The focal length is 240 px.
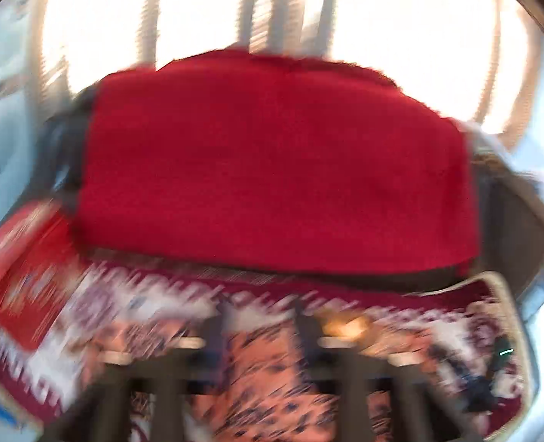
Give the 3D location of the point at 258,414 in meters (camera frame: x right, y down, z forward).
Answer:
(-0.016, 0.300, 0.274)

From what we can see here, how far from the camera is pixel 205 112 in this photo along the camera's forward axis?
0.53m

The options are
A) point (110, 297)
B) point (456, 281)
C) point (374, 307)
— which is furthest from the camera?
point (456, 281)

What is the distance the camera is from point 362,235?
56.1 centimetres

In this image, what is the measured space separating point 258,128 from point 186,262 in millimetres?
376

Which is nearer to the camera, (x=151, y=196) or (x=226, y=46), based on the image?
(x=151, y=196)

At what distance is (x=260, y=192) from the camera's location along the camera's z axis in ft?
1.82

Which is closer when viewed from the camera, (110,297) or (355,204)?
(110,297)

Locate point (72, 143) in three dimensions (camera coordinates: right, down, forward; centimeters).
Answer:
(-64.6, -27.4, 53.1)

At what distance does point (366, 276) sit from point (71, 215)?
0.85m

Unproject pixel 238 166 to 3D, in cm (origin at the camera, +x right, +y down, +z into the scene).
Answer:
(-7.9, -13.1, 55.0)

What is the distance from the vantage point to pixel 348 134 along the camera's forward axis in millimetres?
548

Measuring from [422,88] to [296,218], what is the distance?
2.508 feet

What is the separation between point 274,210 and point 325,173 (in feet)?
0.51

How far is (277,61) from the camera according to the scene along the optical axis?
1.940 feet

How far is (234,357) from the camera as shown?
1.139ft

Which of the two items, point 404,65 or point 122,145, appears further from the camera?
point 404,65

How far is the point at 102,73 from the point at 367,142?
3.178ft

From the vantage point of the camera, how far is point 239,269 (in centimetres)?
56.1

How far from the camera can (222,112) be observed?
536mm

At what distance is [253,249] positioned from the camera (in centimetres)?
55.7

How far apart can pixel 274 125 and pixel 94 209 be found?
21.02 inches

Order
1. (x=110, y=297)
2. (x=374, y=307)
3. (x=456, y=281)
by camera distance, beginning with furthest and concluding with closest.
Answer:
(x=456, y=281), (x=374, y=307), (x=110, y=297)
